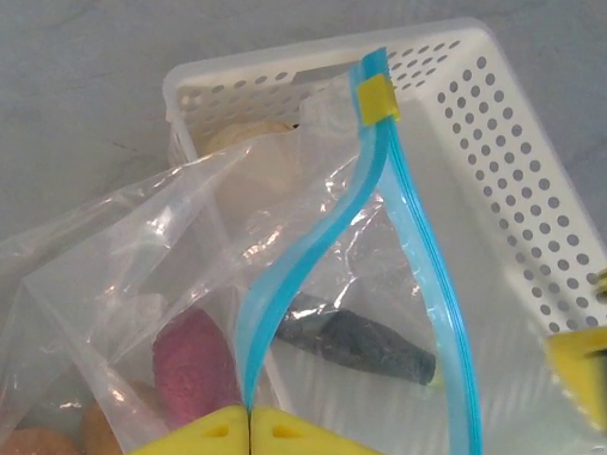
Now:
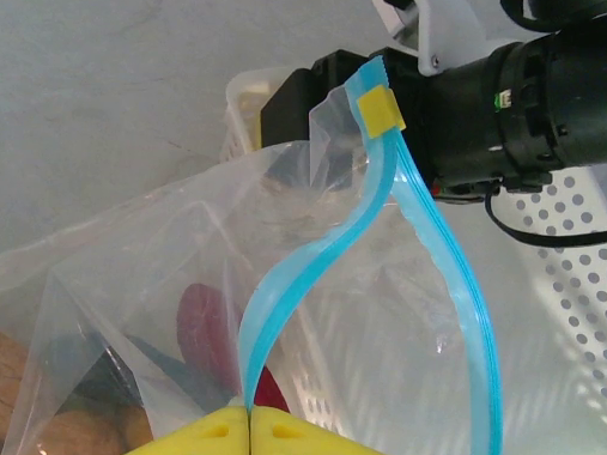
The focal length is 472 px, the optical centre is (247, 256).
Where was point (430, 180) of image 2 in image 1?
moved
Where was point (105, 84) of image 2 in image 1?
[41, 83]
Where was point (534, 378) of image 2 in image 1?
[507, 371]
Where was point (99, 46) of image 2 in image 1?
[33, 42]
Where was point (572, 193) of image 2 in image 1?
[539, 177]
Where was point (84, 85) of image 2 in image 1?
[17, 85]
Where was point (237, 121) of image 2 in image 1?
[175, 119]
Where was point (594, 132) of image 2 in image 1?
moved
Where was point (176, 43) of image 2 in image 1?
[117, 36]
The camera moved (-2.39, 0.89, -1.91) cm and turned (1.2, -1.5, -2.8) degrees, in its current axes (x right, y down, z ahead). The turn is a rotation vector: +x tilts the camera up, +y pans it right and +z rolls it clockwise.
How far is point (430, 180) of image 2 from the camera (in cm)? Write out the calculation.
Same point in image 1: it moved, so can't triangulate
Depth ≈ 22.7 cm
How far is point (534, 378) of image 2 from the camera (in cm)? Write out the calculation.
Same point in image 1: (507, 371)
Lens distortion: small
Without the rotation = (507, 371) rotated by (-1.2, 1.5, 2.8) degrees = (519, 396)
Shift in y = 396 - 378 = 18 px
Pixels from centre = 396 - 256 = 140 px
Depth = (focal length × move down - pixels from centre × move ahead) / shift = (472 × 0.89 - 140 × (-1.91)) / 18 = (420.08 - (-267.4)) / 18 = 687.48 / 18 = 38.2 cm
